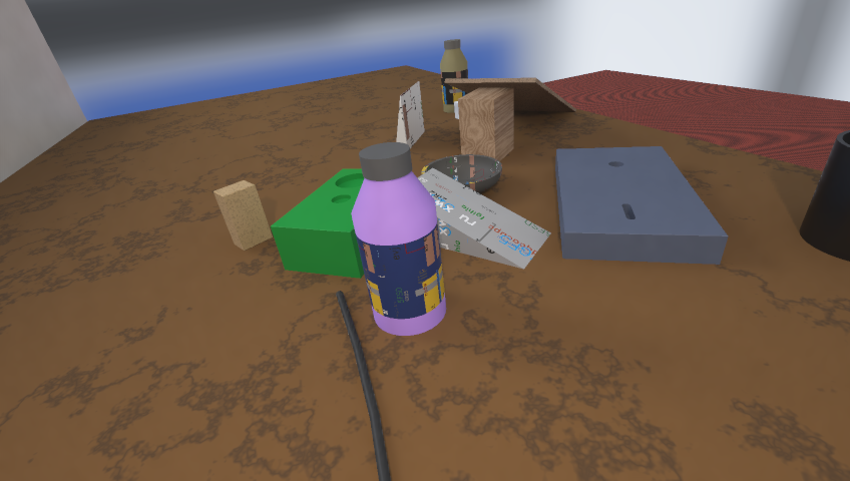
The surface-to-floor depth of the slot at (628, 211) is 0.009 metres.
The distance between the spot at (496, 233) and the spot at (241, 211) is 0.240 metres.
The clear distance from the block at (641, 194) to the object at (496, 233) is 0.008 metres.
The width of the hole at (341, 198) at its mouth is 0.018 metres.
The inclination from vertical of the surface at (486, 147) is 0 deg.
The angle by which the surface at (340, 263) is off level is 90 deg.
